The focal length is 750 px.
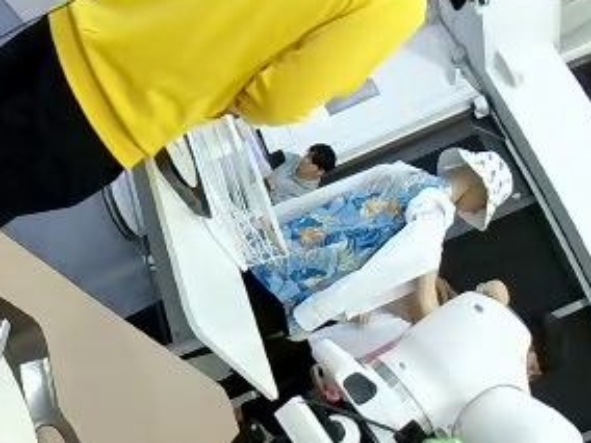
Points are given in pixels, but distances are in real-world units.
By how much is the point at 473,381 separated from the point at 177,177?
1.090 metres

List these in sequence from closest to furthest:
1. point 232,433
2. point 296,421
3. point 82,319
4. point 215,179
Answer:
point 296,421 → point 82,319 → point 232,433 → point 215,179

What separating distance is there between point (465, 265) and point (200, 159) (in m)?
2.424

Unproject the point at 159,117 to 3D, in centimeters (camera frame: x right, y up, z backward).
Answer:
(-22.6, 17.5, -124.4)

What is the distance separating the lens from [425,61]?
4525 mm

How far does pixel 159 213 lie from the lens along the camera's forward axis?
149.3 cm

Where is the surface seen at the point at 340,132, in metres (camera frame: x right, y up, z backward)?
(0.273, 0.534, -4.503)

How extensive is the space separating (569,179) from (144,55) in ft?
10.453

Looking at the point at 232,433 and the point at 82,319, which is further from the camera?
the point at 232,433

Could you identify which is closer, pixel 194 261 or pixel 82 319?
pixel 82 319

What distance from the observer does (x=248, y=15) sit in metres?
1.177

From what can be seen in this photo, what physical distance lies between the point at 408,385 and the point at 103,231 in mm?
2840

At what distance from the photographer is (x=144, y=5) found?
1191mm

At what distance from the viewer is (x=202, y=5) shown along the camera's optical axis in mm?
1174

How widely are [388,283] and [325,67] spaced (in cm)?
123.3

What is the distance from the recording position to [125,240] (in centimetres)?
356.0

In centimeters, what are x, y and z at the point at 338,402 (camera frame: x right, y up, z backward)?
(3.9, -15.7, -64.5)

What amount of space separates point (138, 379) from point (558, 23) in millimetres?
3785

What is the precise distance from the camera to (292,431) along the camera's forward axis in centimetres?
61.2

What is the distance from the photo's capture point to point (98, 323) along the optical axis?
2.916ft

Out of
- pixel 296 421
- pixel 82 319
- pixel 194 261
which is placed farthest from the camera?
pixel 194 261

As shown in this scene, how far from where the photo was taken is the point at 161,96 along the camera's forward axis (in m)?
1.224
